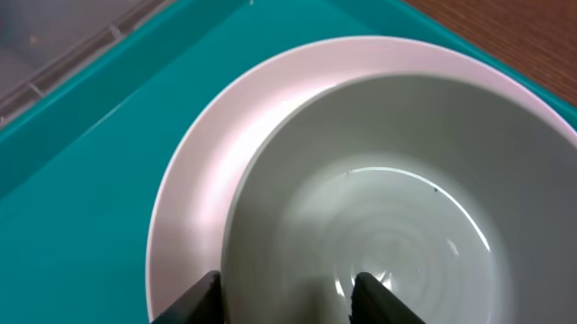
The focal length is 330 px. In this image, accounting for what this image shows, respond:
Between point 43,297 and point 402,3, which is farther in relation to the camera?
point 402,3

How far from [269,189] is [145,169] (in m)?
0.069

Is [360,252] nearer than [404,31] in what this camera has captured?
Yes

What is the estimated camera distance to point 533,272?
0.399ft

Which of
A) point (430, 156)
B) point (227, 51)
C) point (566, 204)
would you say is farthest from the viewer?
point (227, 51)

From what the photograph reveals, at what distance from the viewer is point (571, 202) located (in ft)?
0.361

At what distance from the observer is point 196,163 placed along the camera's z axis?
0.132m

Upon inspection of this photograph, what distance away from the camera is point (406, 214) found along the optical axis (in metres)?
0.141

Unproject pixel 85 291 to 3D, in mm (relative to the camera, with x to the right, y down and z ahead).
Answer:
(-79, 51, 127)

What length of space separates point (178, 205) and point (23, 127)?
0.077m

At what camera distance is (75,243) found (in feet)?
0.439

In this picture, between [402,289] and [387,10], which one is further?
[387,10]

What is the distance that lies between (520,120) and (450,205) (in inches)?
1.78

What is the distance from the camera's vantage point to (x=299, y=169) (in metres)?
0.124

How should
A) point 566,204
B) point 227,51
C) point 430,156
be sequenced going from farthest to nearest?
1. point 227,51
2. point 430,156
3. point 566,204

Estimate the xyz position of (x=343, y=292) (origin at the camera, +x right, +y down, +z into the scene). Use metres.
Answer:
(0.021, 0.050, 0.126)

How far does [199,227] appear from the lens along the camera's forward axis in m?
0.128

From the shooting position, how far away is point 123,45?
0.156m

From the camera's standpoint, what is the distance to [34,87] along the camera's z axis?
162 mm

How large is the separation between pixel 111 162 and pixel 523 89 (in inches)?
7.50

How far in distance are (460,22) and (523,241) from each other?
0.460ft

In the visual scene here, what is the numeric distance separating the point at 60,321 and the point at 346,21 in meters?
0.196

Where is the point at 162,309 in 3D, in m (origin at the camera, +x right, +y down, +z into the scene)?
(-0.041, 0.048, 0.106)
